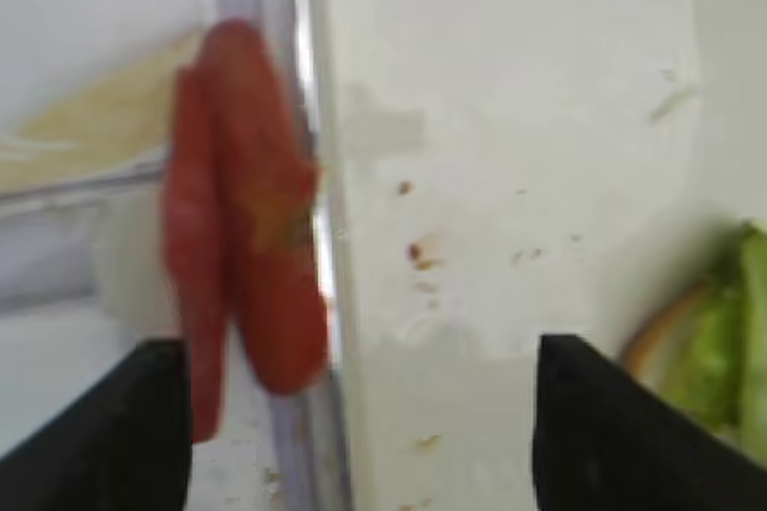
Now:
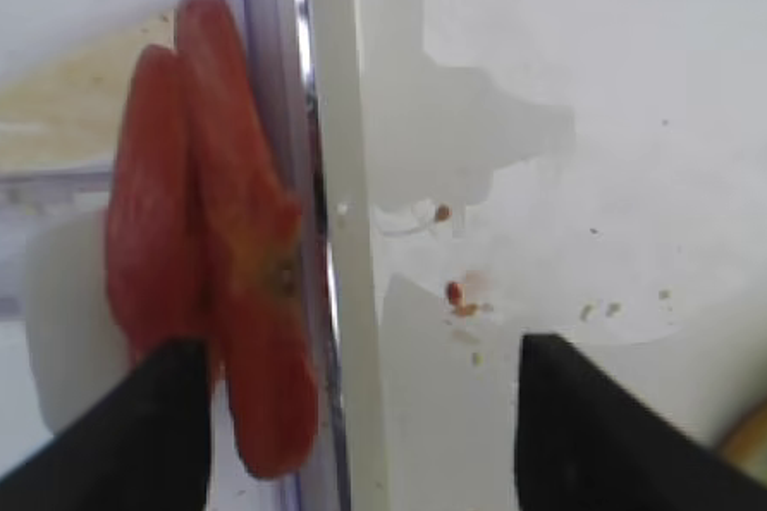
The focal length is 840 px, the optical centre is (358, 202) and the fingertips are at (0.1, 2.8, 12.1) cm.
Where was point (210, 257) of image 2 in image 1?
[233, 228]
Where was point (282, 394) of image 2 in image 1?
[305, 319]
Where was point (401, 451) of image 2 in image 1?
[377, 389]
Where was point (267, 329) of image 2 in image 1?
[290, 270]
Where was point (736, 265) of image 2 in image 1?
[628, 210]
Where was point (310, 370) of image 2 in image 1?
[322, 302]
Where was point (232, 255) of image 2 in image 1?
[255, 221]
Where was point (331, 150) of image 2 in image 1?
[323, 141]
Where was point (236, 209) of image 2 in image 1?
[265, 180]
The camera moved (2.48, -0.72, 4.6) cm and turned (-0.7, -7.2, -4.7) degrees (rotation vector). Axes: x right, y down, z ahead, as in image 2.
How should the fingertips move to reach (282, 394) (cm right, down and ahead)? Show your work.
Match in image 1: (305, 319)
Lens distortion: small
Without the rotation = (305, 319) rotated by (0.7, 7.2, 4.7) degrees = (402, 308)
Parallax in x = 402 - 282 = 120 px
Pixels from centre = 402 - 358 = 44 px
Depth = (focal length * move right - pixels from centre * move ahead) / parallax = (840 * 2.48 - 44 * 4.6) / 120 = (2083.2 - 202.4) / 120 = 1880.8 / 120 = 15.7 cm
Right of the camera = (x - centre x) * depth / focal length = (282 - 358) * 15.7 / 840 = -1.4 cm
Down from the camera = (y - centre y) * depth / focal length = (394 - 202) * 15.7 / 840 = 3.6 cm
Offset = (right, down, depth) - fingertips = (-1.4, 3.6, 15.7) - (0.1, 2.8, 12.1) = (-1.5, 0.8, 3.6) cm
Between the fingers? no
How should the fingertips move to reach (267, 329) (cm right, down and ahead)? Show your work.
Match in image 1: (290, 270)
Lens distortion: small
Without the rotation = (290, 270) rotated by (0.7, 7.2, 4.7) degrees = (391, 258)
Parallax in x = 391 - 267 = 124 px
Pixels from centre = 391 - 358 = 33 px
Depth = (focal length * move right - pixels from centre * move ahead) / parallax = (840 * 2.48 - 33 * 4.6) / 124 = (2083.2 - 151.8) / 124 = 1931.4 / 124 = 15.6 cm
Right of the camera = (x - centre x) * depth / focal length = (267 - 358) * 15.6 / 840 = -1.7 cm
Down from the camera = (y - centre y) * depth / focal length = (329 - 202) * 15.6 / 840 = 2.4 cm
Offset = (right, down, depth) - fingertips = (-1.7, 2.4, 15.6) - (0.1, 2.8, 12.1) = (-1.8, -0.4, 3.5) cm
Between the fingers? no
